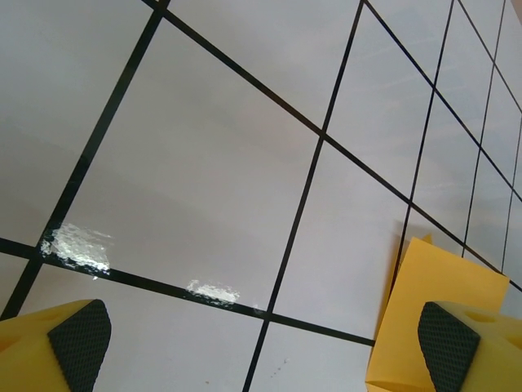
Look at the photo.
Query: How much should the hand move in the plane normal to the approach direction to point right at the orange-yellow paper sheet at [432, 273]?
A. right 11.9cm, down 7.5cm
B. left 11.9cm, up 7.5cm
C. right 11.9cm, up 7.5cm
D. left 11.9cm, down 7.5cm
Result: A. right 11.9cm, down 7.5cm
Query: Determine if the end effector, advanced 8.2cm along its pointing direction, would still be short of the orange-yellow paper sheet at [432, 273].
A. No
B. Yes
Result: B. Yes
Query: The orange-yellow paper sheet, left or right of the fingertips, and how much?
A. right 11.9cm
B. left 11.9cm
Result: A. right 11.9cm
